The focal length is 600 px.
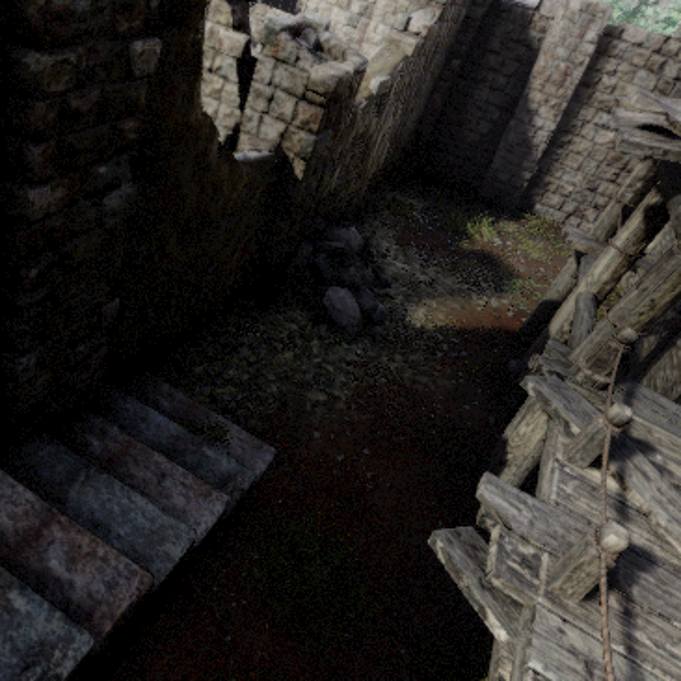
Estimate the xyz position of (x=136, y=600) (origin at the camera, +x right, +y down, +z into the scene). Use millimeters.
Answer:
(-1747, 2147, 5230)

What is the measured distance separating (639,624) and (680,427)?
3010 millimetres

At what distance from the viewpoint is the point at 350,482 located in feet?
28.0

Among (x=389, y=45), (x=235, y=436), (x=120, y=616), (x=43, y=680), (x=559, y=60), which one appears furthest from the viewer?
(x=559, y=60)

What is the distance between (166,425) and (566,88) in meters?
15.6

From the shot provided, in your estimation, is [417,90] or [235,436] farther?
[417,90]

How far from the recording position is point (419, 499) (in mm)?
8723

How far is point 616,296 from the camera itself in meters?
16.5

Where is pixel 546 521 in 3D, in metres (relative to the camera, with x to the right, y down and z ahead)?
(1.74, 1.52, 5.71)

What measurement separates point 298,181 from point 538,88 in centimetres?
1129

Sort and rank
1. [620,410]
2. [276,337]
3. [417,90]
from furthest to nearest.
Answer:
[417,90] → [276,337] → [620,410]

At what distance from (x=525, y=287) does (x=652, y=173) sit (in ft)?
16.8

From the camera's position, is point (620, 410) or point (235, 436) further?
point (235, 436)

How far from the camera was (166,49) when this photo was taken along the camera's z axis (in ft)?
17.3

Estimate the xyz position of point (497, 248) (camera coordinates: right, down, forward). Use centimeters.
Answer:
(423, -263, 1670)

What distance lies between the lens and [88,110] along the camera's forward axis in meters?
4.41

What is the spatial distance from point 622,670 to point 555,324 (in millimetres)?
6019

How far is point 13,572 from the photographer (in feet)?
16.5

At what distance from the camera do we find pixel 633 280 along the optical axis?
53.7 ft

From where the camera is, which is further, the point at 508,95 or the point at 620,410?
the point at 508,95

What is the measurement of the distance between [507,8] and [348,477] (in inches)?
581

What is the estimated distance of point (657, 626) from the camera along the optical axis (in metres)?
5.26

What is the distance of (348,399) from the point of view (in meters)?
9.85
